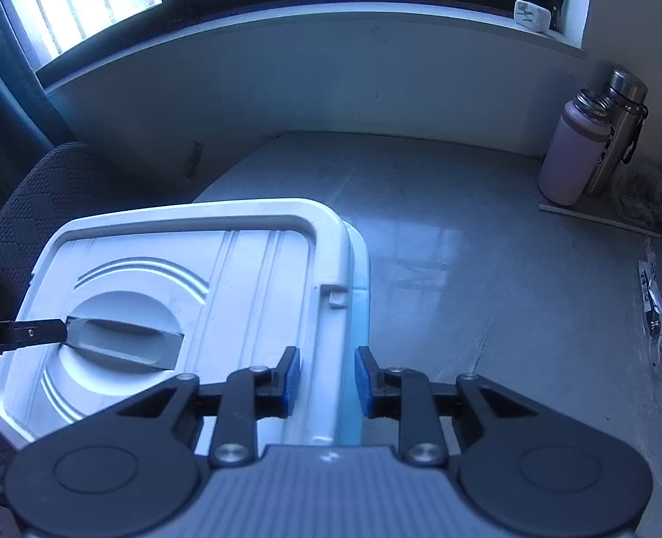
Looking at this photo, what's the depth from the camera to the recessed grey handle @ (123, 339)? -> 0.181 metres.
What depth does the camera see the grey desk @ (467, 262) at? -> 0.420 metres.
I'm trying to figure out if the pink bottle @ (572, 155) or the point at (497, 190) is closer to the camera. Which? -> The pink bottle @ (572, 155).
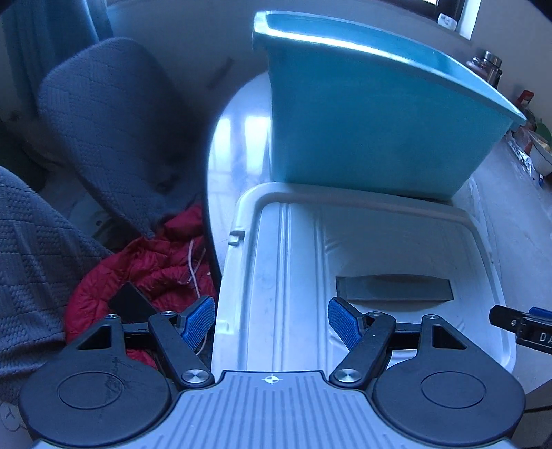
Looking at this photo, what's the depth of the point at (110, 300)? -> 0.437 metres.
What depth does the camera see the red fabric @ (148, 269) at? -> 0.481 metres.
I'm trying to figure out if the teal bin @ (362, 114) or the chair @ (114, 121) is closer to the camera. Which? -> The teal bin.
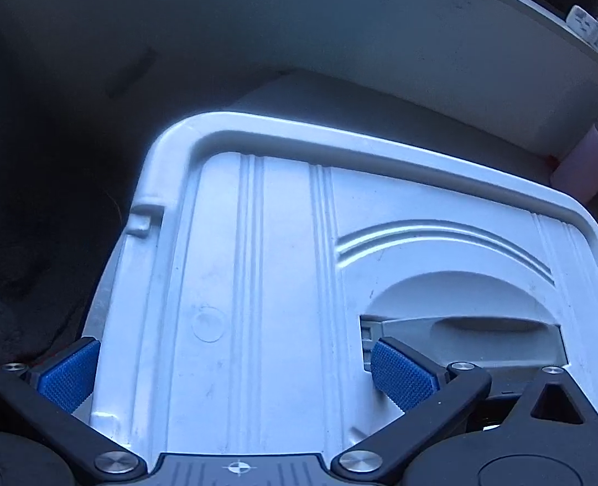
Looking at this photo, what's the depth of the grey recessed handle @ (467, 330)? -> 0.186 metres.
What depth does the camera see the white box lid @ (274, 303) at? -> 0.161 metres.
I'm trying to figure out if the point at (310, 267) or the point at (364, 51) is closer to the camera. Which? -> The point at (310, 267).
